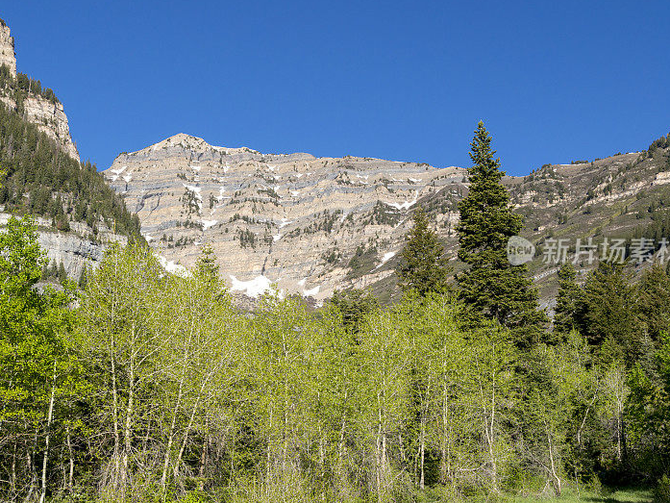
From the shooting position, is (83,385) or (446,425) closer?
(83,385)

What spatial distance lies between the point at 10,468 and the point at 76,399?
721 centimetres

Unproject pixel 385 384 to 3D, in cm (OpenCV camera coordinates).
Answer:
(269, 701, 2582)

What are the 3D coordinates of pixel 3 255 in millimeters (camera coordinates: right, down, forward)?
(-13099, 155, 19311)

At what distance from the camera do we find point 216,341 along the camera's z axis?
22.2 metres

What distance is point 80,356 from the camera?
20863mm

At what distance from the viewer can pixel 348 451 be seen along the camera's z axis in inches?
976

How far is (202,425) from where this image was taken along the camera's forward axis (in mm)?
20519

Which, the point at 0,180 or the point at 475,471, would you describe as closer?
the point at 0,180

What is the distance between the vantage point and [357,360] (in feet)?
91.5

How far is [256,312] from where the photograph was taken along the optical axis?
3084 cm

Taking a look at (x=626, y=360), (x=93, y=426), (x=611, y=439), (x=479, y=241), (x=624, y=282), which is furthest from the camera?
(x=624, y=282)

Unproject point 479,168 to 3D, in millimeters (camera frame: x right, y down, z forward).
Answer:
(10950, -6271, 37071)

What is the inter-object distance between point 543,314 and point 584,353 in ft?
58.9

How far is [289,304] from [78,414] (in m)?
12.0

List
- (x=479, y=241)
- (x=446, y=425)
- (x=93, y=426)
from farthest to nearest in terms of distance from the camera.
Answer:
(x=479, y=241) → (x=446, y=425) → (x=93, y=426)

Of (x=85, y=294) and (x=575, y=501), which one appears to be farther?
(x=575, y=501)

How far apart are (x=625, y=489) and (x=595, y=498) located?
4945 millimetres

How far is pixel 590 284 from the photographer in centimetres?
6104

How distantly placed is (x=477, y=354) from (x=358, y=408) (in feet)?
34.0

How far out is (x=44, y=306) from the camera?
20.2 meters

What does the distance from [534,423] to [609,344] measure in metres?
22.0

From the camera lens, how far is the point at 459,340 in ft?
101
